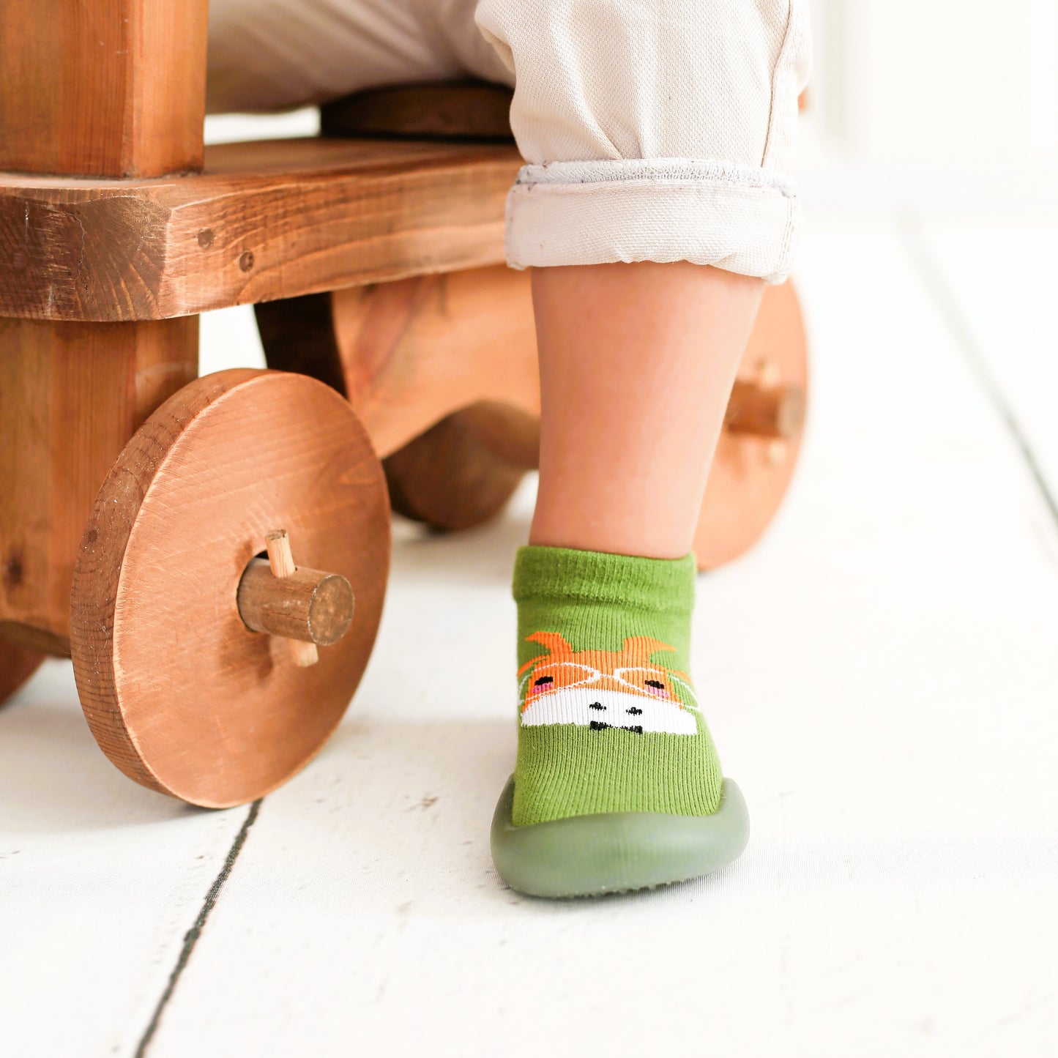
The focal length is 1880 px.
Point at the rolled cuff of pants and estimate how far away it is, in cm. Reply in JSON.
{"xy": [653, 215], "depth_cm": 53.1}
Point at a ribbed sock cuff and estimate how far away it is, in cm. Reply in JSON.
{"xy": [604, 579], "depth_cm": 56.0}
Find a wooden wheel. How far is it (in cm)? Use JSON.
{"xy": [204, 573], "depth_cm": 52.7}
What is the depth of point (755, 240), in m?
0.54
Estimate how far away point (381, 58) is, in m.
0.66
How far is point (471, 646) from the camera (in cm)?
67.6
